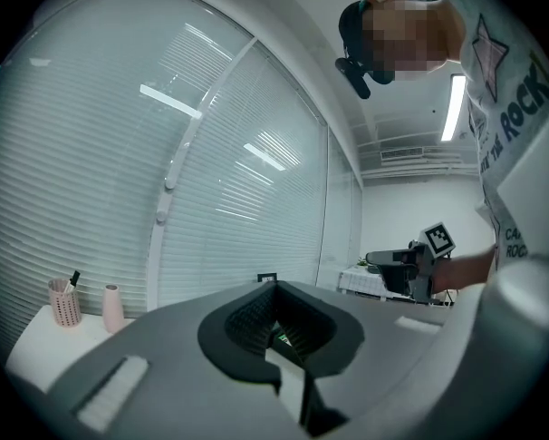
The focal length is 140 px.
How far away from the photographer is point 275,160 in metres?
0.71

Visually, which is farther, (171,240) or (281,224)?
(281,224)

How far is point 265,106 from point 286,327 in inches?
35.76

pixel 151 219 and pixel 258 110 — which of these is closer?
pixel 151 219

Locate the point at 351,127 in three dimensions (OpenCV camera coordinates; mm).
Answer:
(1559, -1869, 2191)

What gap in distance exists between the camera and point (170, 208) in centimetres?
37.3

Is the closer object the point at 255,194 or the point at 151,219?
the point at 151,219

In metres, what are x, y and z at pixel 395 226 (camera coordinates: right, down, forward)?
(2.652, 0.160, 2.394)

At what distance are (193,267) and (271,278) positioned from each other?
367 millimetres

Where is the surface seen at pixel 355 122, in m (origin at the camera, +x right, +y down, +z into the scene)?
(1.637, -1.986, 2.135)

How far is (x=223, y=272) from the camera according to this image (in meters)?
0.51

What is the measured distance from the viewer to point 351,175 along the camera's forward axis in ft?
6.57

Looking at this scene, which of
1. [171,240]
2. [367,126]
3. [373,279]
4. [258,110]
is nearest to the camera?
[171,240]

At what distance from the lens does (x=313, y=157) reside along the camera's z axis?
1.02 metres

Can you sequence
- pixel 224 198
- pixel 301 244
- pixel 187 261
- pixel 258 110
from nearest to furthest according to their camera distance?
pixel 187 261, pixel 224 198, pixel 258 110, pixel 301 244

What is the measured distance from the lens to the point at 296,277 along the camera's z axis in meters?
0.87

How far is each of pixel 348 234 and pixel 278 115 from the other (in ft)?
5.65

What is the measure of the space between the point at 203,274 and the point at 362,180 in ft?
12.44

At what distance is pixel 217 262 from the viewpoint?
497 mm

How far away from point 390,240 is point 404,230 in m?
0.38

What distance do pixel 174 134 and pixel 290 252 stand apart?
2.601ft

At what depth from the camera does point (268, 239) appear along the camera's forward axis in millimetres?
686

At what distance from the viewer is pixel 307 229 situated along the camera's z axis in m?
0.95
